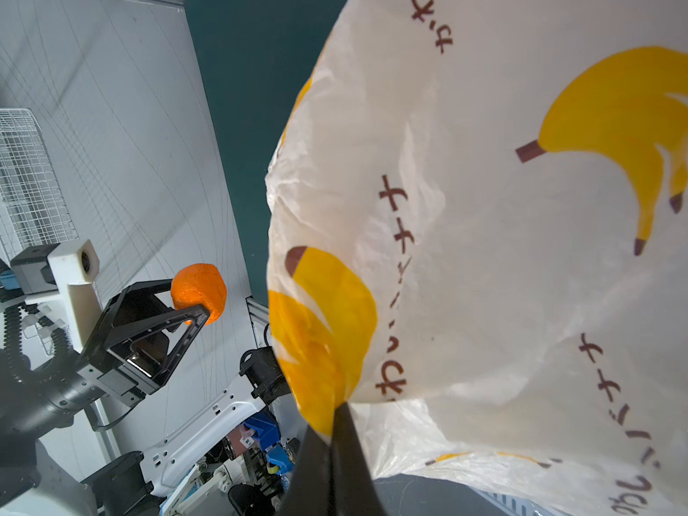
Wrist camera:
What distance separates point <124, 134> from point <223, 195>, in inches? Just about 10.0 in.
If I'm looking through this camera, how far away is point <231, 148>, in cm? About 69.5 cm.
